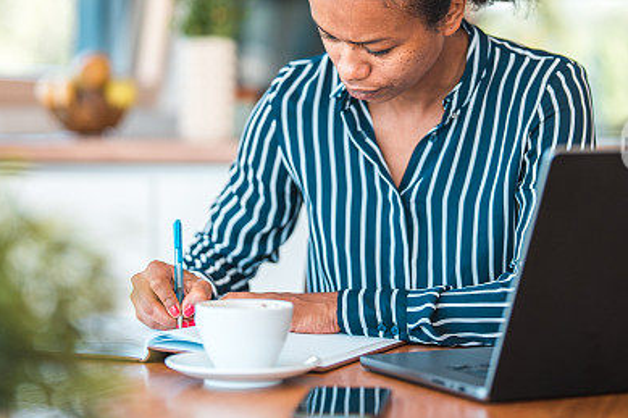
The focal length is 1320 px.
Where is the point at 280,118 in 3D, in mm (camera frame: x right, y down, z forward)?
(-47, -127, 1846)

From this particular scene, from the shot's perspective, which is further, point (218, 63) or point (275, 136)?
point (218, 63)

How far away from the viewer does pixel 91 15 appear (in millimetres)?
3982

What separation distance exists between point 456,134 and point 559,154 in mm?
797

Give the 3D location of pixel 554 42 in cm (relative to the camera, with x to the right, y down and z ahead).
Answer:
(84, -58, 461)

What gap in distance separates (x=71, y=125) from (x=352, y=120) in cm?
153

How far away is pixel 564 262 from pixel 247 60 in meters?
3.42

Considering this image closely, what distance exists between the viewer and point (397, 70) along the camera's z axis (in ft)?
5.55

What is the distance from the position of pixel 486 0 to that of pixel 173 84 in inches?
103

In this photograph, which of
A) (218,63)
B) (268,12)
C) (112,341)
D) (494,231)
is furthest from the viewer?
(268,12)

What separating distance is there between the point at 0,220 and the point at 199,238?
1.22 meters

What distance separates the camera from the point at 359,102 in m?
1.84

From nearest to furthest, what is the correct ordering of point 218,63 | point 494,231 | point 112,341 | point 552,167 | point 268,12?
1. point 552,167
2. point 112,341
3. point 494,231
4. point 218,63
5. point 268,12

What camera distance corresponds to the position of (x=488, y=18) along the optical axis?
4.55 metres

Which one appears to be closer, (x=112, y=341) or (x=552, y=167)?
(x=552, y=167)

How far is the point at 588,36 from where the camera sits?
457 cm

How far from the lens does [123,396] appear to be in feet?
2.37

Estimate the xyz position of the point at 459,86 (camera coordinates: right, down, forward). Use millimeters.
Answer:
(199, -168, 1801)

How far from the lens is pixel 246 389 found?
117 cm

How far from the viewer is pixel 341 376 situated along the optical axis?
124cm

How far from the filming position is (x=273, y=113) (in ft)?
6.07

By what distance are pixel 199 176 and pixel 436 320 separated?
1545mm

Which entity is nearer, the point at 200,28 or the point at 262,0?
the point at 200,28
